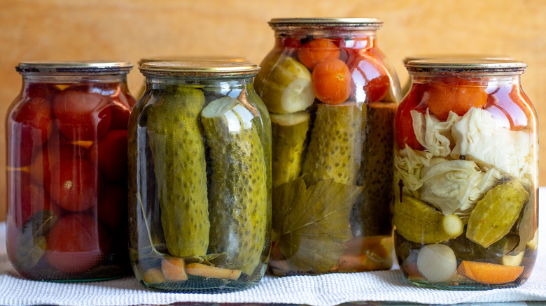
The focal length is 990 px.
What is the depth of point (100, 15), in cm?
101.9
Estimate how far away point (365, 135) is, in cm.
77.7
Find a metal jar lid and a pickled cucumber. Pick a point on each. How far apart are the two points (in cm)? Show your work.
Metal jar lid: at (465, 66), depth ≈ 71.6 cm
Pickled cucumber: at (236, 183), depth ≈ 71.5 cm
Difference in the image plane ≈ 18.6 cm
Depth difference = 71.6 − 71.5 = 0.1 cm
Total distance = √(difference in the image plane² + depth difference²) = √(18.6² + 0.1²) = 18.6 cm
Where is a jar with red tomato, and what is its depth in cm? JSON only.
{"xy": [330, 146], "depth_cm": 76.4}
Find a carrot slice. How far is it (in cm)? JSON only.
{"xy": [489, 272], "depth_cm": 73.4}
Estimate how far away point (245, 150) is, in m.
0.716
